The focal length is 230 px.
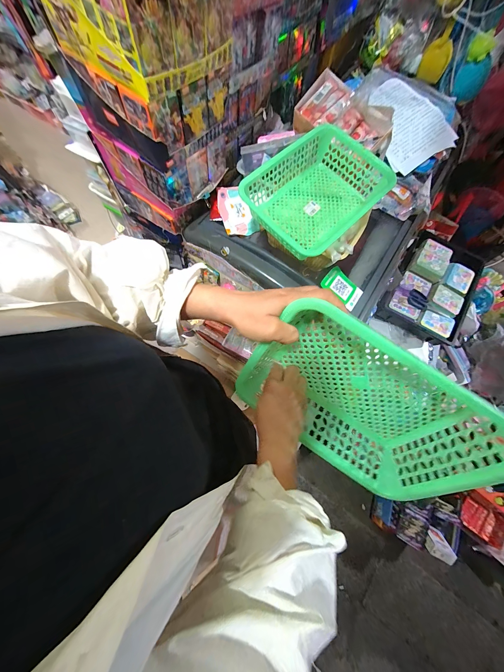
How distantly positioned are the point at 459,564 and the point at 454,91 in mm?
2065

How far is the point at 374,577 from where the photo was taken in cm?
113.9

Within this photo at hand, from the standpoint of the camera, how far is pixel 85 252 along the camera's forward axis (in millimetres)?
271

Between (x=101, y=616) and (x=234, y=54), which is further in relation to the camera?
(x=234, y=54)

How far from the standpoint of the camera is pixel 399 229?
0.767 meters

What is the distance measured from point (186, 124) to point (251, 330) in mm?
488

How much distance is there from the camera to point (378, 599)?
1097mm

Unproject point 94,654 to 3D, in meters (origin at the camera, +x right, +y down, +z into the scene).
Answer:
(-0.074, 0.150, 0.111)

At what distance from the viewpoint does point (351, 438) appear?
40.2 centimetres

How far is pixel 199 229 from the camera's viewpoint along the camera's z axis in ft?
2.190

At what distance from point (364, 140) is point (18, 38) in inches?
98.33

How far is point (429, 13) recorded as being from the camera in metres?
0.846

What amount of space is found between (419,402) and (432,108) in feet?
3.053

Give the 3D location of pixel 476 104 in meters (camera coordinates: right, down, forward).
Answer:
(0.854, -0.881, 0.893)

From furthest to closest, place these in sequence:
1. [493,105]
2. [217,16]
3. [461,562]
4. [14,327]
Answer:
1. [461,562]
2. [493,105]
3. [217,16]
4. [14,327]

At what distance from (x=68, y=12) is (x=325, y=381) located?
2.233 feet

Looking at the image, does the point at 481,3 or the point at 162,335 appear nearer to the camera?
the point at 162,335

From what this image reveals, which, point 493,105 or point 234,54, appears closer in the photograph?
point 234,54

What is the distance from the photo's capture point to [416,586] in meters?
1.084

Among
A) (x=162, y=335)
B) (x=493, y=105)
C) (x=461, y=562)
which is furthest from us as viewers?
(x=461, y=562)

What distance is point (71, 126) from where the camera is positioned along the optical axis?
572 millimetres

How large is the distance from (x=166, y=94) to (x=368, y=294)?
0.641m

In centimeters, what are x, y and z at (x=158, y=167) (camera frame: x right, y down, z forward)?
(-20.3, -36.5, 50.9)
